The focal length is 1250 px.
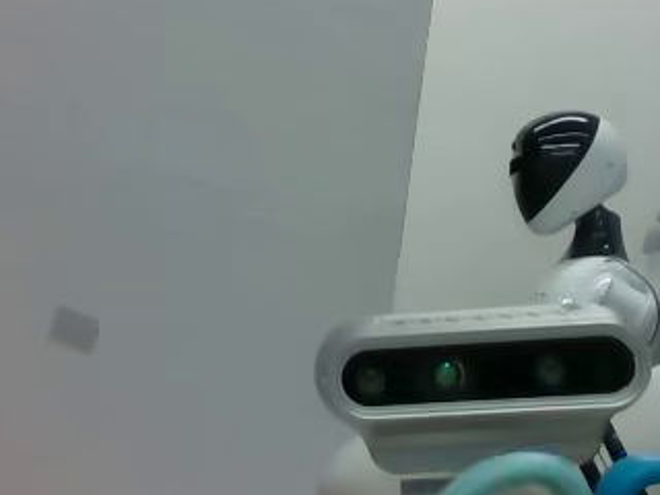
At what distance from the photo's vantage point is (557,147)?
2196 mm

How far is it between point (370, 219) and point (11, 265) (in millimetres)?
239

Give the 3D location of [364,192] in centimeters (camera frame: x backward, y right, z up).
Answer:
(-82.3, 2.2, 3.6)

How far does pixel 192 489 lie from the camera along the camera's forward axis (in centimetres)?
81.6

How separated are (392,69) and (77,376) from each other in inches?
11.40

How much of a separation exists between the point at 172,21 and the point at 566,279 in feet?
4.66

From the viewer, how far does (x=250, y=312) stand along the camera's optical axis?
821 millimetres

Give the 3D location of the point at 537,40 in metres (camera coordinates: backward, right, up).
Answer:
(-2.605, 0.426, 0.428)

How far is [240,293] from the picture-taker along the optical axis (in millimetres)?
822

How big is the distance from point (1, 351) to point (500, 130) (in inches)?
74.43

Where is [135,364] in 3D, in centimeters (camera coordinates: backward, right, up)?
(-82.1, -12.8, -7.7)

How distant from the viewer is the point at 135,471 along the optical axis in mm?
817

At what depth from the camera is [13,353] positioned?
32.37 inches

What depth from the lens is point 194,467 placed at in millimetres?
817

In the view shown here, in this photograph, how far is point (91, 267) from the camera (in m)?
0.82

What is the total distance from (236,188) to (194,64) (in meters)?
0.09

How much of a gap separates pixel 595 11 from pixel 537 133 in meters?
0.52

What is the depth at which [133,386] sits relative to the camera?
0.82 metres
